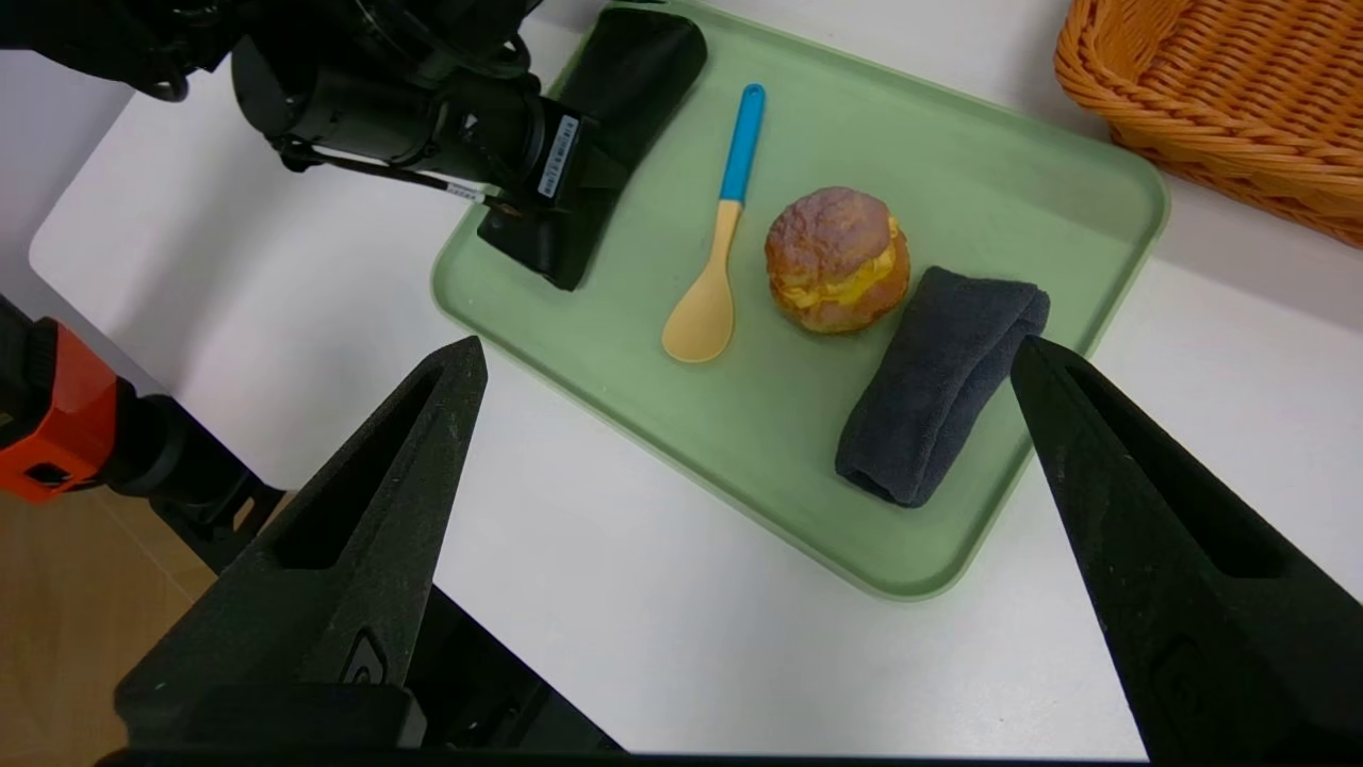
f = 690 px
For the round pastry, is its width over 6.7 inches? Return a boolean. false
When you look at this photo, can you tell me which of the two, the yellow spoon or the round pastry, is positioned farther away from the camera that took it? yellow spoon
